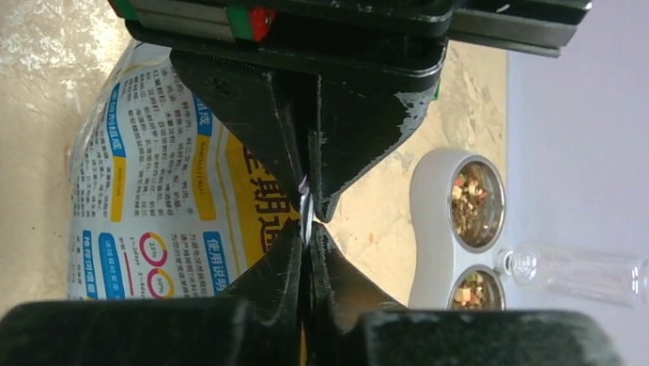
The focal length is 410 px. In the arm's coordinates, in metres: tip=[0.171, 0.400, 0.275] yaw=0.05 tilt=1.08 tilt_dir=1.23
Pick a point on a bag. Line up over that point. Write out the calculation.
Bag: at (158, 194)
Going straight down, the gripper lands at: (136, 245)
Gap right in the picture ~ -0.033 m, after correcting for the viewing angle (in raw pixels, the point is right of the landing spot)
Gap up in the picture ~ 0.026 m
Picture right, in the arm's axes = (cos(yaw), sin(yaw)) = (cos(0.05), sin(0.05)) = (0.999, 0.050)
Picture up, in the arm's axes = (-sin(yaw), cos(yaw)) = (-0.050, 0.999)
Move = gap right * picture right + gap up * picture up = -0.033 * (0.999, 0.050) + 0.026 * (-0.050, 0.999) = (-0.034, 0.024) m
New position = tip + move = (0.171, 0.400) + (-0.034, 0.024) = (0.137, 0.424) m
Length of the move = sqrt((-0.034)**2 + 0.024**2) = 0.042 m
Lined up to begin with (within 0.02 m)? 0.042 >= 0.02, so no
